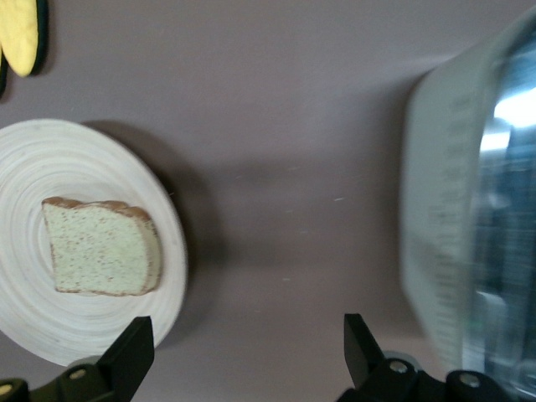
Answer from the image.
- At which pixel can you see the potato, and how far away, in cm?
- No potato in view, so I can't say.
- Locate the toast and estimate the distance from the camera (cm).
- <101, 246>, 36.9 centimetres
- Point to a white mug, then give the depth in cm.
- I can't see the white mug here.
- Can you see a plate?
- yes
